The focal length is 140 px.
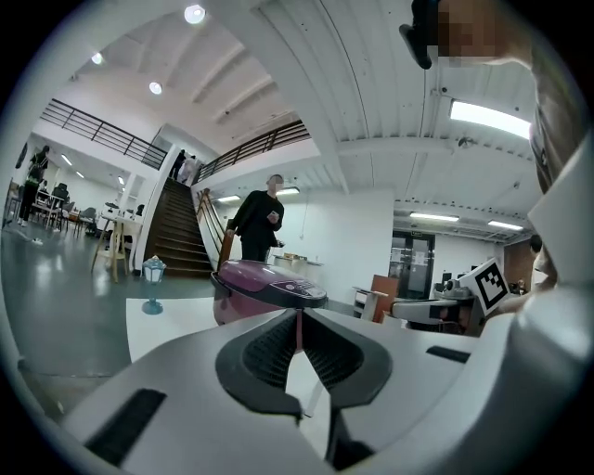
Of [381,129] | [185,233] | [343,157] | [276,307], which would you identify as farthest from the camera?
[185,233]

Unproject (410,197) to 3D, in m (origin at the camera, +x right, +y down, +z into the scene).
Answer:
(2.692, -0.992, 2.704)

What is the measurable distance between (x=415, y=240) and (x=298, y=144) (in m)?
5.066

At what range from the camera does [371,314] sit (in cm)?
207.1

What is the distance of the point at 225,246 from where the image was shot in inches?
103.73

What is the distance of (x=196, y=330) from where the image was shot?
0.353 meters

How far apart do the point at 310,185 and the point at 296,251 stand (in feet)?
5.559

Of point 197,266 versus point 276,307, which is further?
point 197,266

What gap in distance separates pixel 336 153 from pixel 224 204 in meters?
5.101

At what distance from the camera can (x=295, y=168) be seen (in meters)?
2.421

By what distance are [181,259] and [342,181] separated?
11.313ft

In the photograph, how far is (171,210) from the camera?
3006mm

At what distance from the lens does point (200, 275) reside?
2.407 metres

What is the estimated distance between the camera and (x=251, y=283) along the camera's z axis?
0.320 m

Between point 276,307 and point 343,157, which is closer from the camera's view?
point 276,307

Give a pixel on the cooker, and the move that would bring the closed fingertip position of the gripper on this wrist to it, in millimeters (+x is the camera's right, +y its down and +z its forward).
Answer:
[264,283], offset (-81, 50, 204)

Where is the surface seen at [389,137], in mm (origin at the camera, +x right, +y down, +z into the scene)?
(1294, -1416, 1493)

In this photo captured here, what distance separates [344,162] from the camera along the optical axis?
90.54 inches
